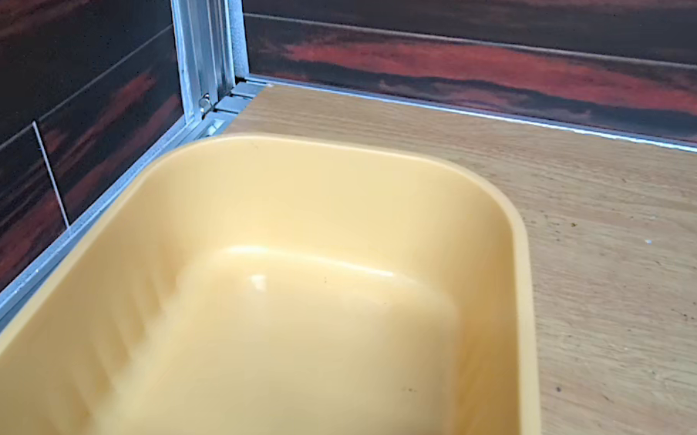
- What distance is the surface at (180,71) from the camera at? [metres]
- 0.459 m.
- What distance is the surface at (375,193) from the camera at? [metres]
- 0.260 m.
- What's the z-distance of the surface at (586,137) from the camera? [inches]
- 16.2 in.
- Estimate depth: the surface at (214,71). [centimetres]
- 47.4 cm.
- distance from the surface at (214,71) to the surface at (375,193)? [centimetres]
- 27.8 cm.
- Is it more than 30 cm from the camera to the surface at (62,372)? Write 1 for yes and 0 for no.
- 0
